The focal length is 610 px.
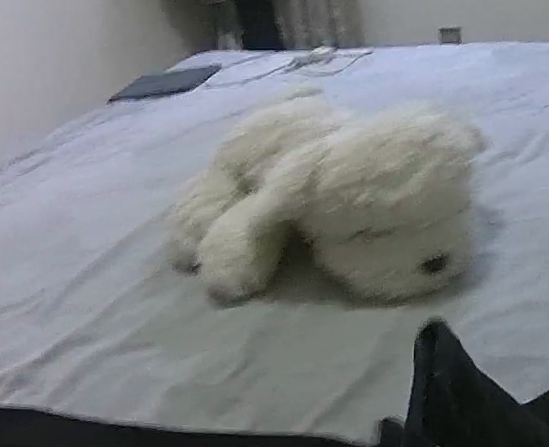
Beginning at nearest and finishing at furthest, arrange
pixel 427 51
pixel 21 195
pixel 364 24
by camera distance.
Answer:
pixel 21 195 → pixel 427 51 → pixel 364 24

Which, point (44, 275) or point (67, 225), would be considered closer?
point (44, 275)

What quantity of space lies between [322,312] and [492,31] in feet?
7.100

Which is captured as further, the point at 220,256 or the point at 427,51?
the point at 427,51

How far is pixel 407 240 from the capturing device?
39.6cm

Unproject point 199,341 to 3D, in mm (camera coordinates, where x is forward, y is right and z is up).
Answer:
(413, -53, -79)

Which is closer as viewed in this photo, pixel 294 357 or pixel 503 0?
pixel 294 357

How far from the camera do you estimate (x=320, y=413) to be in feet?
1.045

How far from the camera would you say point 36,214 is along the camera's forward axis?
0.807 metres

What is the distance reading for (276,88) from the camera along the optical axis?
1.187 metres

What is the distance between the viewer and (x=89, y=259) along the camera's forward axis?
1.965 feet

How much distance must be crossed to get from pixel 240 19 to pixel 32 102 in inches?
39.59

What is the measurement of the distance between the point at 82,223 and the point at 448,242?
0.468 metres

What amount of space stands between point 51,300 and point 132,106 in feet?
3.133

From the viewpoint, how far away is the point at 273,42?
2.588 metres

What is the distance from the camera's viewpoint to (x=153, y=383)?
0.383 meters

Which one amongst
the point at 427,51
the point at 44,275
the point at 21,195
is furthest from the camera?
the point at 427,51

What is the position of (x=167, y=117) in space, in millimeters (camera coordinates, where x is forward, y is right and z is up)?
(1170, -214, 208)

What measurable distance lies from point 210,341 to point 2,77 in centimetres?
181.0

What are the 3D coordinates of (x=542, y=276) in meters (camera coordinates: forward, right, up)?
(0.389, 0.184, -0.034)

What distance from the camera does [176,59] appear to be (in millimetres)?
2565

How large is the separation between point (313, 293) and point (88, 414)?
0.590 ft

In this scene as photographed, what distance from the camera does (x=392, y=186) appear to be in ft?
1.254
